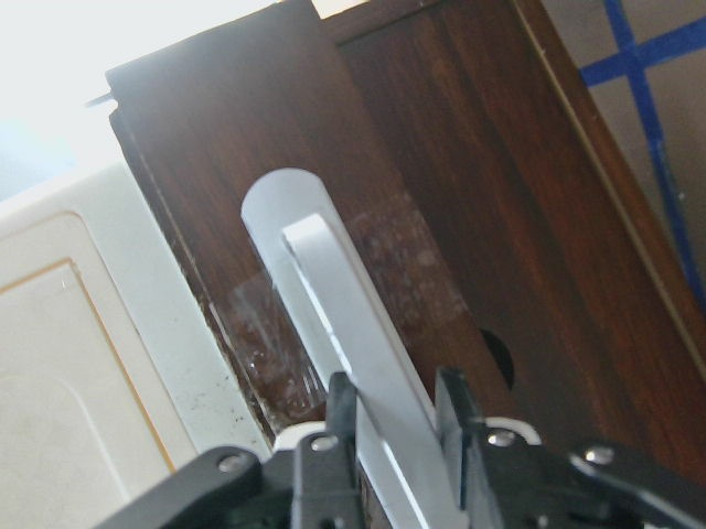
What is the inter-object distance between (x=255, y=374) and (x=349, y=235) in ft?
0.18

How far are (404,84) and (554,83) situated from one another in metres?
0.07

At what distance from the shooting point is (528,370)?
0.768 feet

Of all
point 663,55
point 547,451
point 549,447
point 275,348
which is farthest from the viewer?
point 549,447

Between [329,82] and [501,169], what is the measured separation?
0.10 metres

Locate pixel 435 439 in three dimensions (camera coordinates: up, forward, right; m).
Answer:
(-0.049, 0.142, 0.020)

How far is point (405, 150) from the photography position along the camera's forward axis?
0.773ft

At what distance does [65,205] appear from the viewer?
8.72 inches

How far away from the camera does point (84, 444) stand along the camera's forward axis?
0.21 metres

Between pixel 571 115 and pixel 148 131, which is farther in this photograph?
pixel 571 115

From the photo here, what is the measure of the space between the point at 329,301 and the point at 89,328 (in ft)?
0.44

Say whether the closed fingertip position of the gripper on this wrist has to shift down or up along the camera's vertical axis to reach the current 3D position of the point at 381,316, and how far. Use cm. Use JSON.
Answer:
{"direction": "up", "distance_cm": 2.3}

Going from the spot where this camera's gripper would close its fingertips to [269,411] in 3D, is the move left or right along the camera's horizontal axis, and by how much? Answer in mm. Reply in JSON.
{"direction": "left", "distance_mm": 42}

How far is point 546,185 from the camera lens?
0.24m

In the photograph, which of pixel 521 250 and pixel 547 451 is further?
pixel 521 250

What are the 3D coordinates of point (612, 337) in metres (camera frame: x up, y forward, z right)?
(-0.035, 0.240, 0.117)

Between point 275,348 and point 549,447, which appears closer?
point 275,348

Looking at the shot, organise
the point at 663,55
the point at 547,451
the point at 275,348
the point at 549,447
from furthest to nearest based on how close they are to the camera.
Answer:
the point at 549,447, the point at 663,55, the point at 275,348, the point at 547,451

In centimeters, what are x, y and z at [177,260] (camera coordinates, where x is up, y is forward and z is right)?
(0.1, 22.2, -8.0)

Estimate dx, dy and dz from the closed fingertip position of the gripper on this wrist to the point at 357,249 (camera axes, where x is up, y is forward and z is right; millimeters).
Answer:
(43, 17, -13)

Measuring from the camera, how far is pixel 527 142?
0.24 meters

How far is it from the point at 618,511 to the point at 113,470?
0.20m

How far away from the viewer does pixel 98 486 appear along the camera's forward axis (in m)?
0.21

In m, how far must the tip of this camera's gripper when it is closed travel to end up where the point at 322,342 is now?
0.03

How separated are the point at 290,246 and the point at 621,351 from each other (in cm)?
17.6

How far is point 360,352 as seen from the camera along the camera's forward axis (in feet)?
0.46

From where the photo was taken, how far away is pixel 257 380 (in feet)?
0.55
